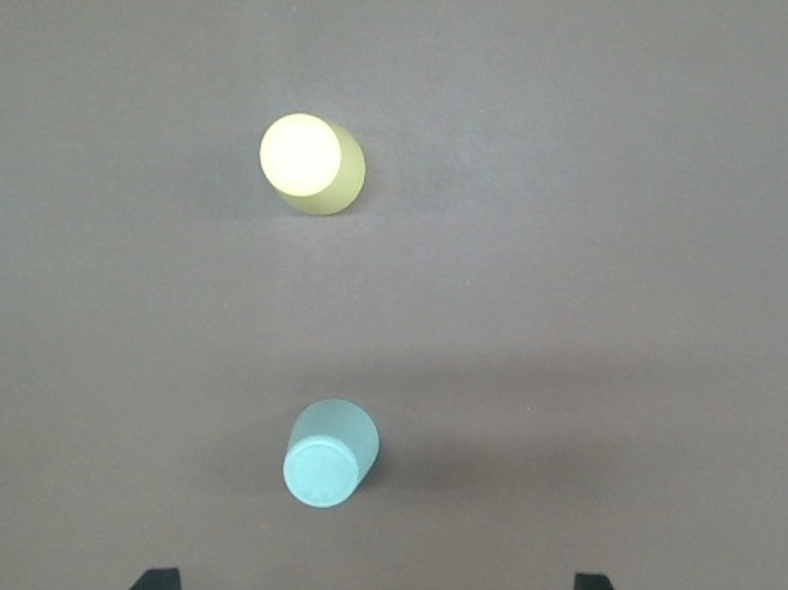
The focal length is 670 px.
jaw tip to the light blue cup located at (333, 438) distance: 13 in.
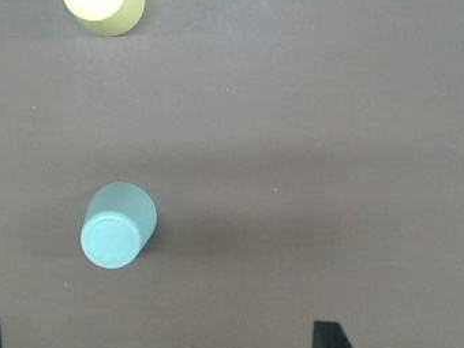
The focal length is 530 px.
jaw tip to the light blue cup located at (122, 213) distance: 13 in.
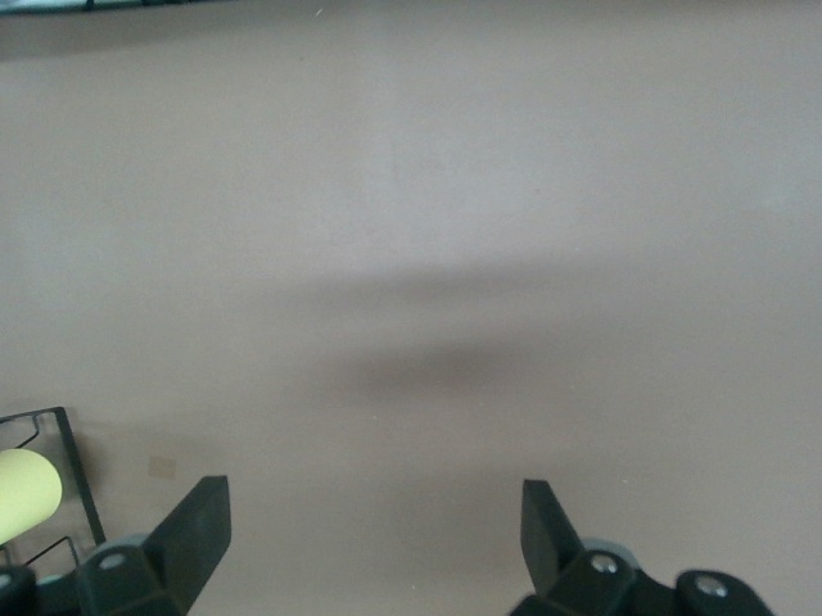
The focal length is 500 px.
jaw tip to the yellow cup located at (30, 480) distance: 18 in.
